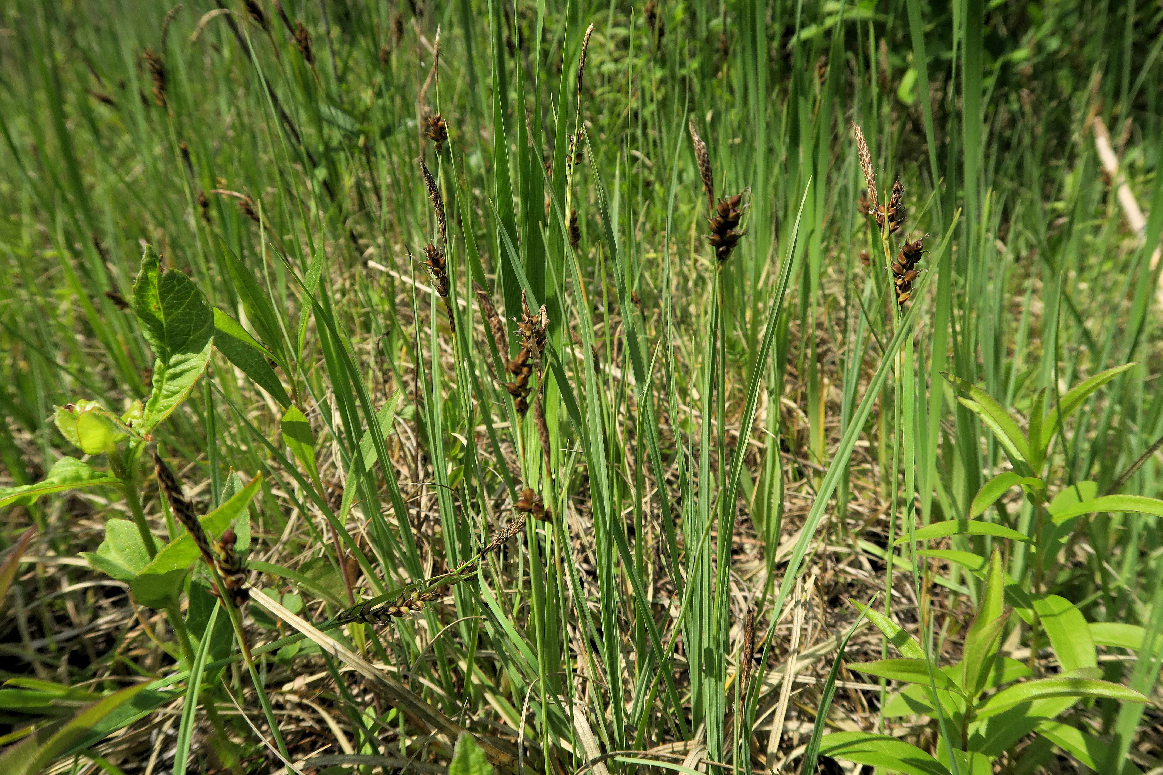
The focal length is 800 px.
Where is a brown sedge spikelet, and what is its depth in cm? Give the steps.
Pixel: (182, 507)
Opposite edges: (154, 450), (212, 564)
Apparent size = √((212 - 154)² + (564 - 450)²) = 128 px
True size ≈ 2.5 cm
Distance from the camera = focal length · true size / apparent size = 800 · 2.5 / 128 = 15.6 cm
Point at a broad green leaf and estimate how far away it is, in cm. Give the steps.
Pixel: (172, 334)
Opposite edges: (151, 248), (175, 408)
Apparent size = √((175 - 151)² + (408 - 248)²) = 162 px
True size ≈ 4.4 cm
Distance from the camera = focal length · true size / apparent size = 800 · 4.4 / 162 = 21.7 cm
